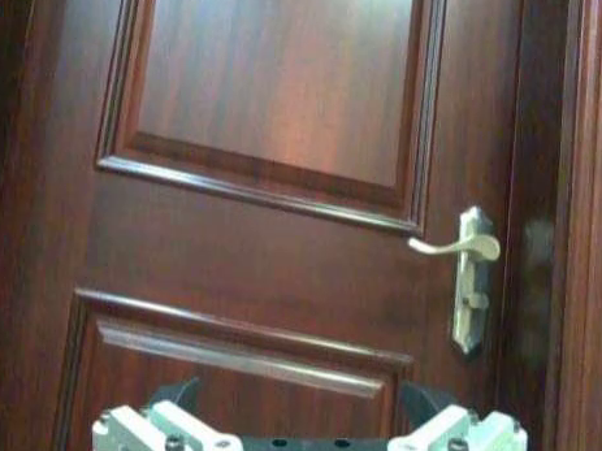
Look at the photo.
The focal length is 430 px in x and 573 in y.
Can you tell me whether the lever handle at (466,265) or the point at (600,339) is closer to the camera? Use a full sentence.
Of the lever handle at (466,265) and the point at (600,339), the one in front from the camera's view is the point at (600,339).
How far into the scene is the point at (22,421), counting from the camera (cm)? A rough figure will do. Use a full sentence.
Measured from the camera, the point at (22,421) is 49 cm away.
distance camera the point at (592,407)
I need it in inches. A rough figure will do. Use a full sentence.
The point at (592,407) has a depth from the camera of 18 in.
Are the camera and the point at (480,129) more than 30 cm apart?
Yes
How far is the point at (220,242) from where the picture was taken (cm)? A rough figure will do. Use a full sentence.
From the lens, the point at (220,242) is about 55 cm away.
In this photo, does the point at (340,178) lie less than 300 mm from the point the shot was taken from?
No
